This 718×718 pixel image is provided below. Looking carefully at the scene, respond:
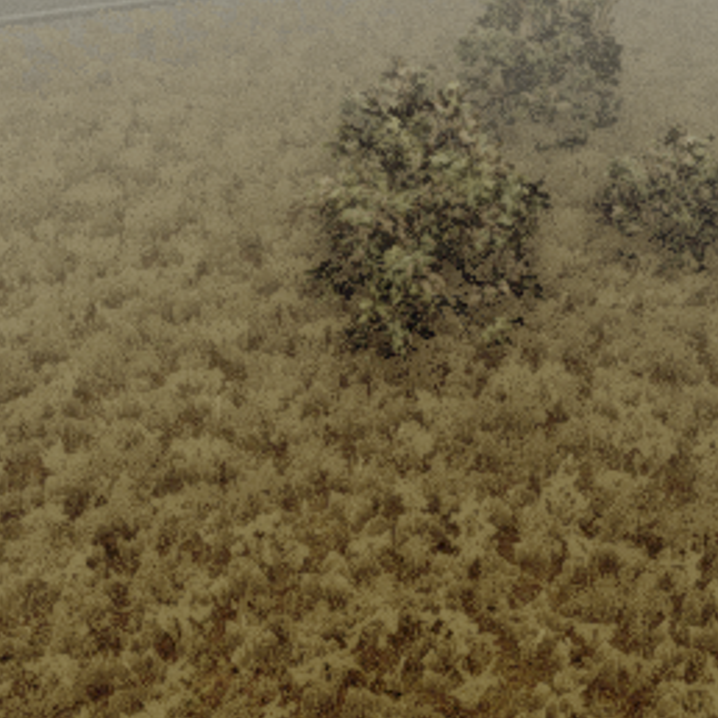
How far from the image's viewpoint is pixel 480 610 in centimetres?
914

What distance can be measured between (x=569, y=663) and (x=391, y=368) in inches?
164

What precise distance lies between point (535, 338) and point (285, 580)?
180 inches

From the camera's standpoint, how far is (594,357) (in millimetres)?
12417

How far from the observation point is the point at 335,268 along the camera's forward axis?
11.9m

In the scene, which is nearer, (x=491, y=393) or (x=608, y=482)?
(x=608, y=482)

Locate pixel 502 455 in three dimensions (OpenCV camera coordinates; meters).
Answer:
(1.75, 1.12, 10.72)

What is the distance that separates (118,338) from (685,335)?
7.69 m

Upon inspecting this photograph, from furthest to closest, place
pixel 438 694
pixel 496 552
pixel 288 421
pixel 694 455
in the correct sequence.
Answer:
pixel 288 421 → pixel 694 455 → pixel 496 552 → pixel 438 694

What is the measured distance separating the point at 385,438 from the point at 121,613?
3229 millimetres

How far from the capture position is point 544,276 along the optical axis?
535 inches

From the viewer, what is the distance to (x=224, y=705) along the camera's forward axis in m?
8.52

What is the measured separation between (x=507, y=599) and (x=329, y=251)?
20.0 feet

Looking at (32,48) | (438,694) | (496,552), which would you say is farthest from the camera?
(32,48)

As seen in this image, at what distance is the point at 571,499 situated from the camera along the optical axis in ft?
33.5

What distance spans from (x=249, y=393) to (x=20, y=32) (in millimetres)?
13437

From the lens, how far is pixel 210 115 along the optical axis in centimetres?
1714

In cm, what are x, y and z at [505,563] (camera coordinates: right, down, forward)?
(159, 211, 957)

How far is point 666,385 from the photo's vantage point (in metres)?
11.8

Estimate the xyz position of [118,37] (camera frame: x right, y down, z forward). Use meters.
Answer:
(-5.07, -7.09, 20.38)

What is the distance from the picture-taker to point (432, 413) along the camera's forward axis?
36.3 ft

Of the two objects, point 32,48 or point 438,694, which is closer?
point 438,694

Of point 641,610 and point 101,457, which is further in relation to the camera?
point 101,457
